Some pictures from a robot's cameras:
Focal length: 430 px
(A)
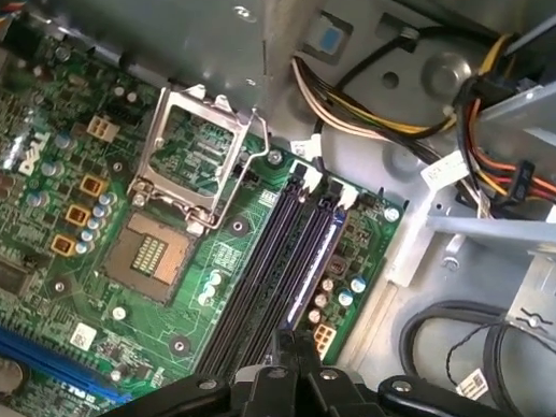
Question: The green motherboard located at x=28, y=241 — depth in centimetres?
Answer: 23.2 centimetres

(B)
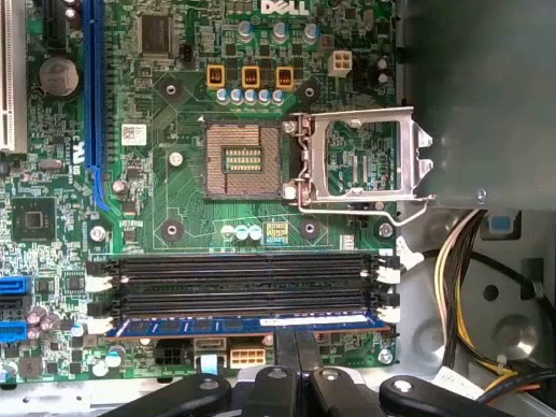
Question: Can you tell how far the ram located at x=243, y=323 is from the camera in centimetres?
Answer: 21.0 centimetres

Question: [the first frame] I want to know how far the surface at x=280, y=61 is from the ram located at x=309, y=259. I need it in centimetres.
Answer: 10.4 centimetres

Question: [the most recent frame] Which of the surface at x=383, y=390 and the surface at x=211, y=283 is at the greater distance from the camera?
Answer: the surface at x=211, y=283

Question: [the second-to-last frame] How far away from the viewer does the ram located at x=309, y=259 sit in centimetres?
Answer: 23.0 centimetres

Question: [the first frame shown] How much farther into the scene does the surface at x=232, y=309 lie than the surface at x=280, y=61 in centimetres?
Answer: 5.1 centimetres

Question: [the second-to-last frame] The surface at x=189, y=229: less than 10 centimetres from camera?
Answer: no

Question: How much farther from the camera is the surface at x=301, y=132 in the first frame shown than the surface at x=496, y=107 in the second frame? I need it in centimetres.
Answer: 7.9 centimetres

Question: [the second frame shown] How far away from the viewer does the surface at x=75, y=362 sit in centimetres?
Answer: 22.1 centimetres

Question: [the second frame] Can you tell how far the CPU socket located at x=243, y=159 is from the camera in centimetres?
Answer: 22.9 centimetres

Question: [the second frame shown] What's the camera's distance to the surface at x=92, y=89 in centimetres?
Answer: 21.4 centimetres

